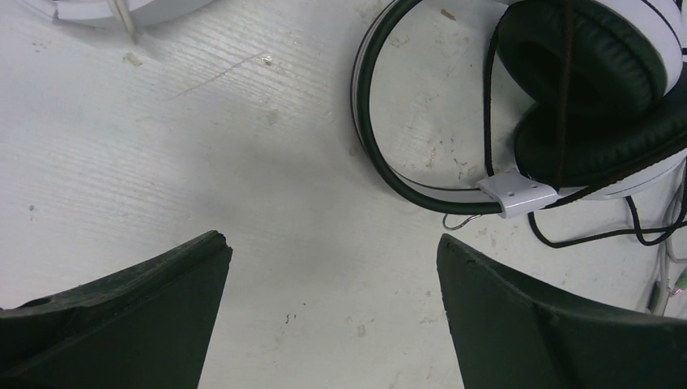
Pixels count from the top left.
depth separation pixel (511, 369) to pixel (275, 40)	12 cm
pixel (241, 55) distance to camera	20 cm
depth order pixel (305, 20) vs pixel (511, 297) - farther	pixel (305, 20)
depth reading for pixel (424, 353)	31 cm
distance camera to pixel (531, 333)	7 cm
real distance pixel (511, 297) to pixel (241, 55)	19 cm
